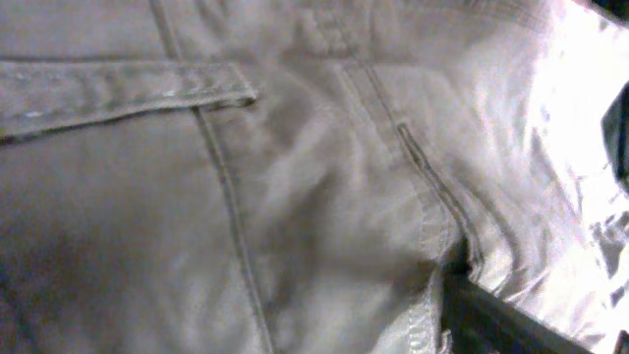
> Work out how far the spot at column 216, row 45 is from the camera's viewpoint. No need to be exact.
~0.11 m
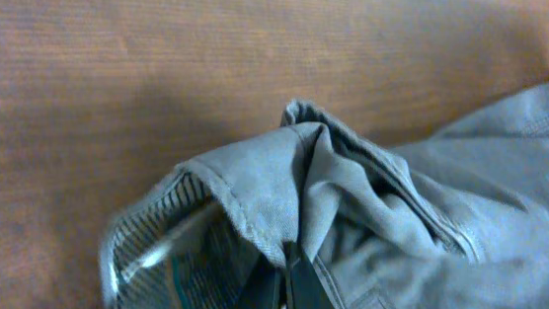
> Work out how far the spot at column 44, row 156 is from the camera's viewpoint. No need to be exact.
~0.11 m
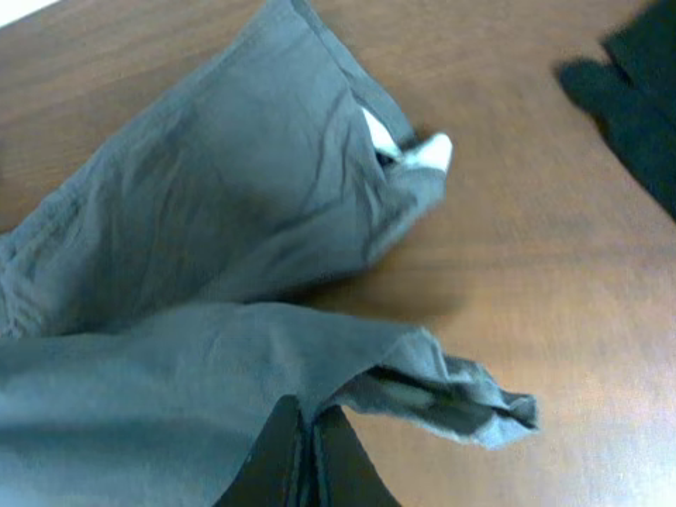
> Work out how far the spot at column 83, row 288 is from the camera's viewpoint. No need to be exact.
~0.48 m
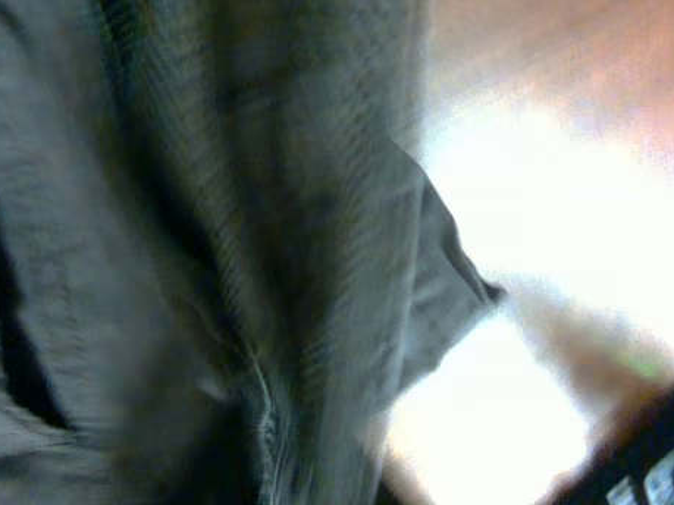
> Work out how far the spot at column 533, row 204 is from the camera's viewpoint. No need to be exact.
~0.31 m
